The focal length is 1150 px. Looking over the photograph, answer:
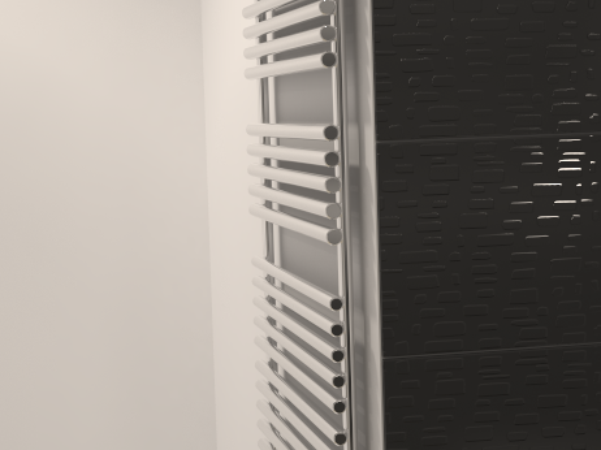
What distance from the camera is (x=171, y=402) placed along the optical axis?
2675 mm

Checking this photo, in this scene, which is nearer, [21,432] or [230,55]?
[230,55]

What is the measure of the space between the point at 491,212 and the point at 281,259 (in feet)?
1.80

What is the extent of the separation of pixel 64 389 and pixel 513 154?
4.66 feet

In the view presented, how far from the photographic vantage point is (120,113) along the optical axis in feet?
8.47

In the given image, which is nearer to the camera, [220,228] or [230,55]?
[230,55]

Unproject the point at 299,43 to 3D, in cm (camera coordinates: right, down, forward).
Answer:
(0, -26, 162)

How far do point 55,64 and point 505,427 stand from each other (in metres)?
1.41

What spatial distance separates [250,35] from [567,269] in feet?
2.20

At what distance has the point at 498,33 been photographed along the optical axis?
1.52 m

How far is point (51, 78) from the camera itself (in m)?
2.53

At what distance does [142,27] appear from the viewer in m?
2.58

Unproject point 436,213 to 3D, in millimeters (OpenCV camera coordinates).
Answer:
(174, -15, 1522)

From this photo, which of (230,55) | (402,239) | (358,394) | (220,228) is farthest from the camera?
(220,228)

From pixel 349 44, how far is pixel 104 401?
1.35 meters

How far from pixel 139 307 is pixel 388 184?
4.11 ft

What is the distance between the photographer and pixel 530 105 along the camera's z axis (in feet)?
5.06

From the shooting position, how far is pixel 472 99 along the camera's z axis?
4.99 feet

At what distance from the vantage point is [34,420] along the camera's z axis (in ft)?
8.51

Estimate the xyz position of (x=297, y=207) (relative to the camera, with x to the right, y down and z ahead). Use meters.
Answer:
(-0.01, -0.03, 1.69)

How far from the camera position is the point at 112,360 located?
263 cm

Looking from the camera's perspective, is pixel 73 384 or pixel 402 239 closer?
pixel 402 239

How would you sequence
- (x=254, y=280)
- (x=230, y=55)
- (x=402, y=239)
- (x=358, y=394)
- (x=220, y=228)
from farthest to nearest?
(x=220, y=228), (x=230, y=55), (x=254, y=280), (x=358, y=394), (x=402, y=239)
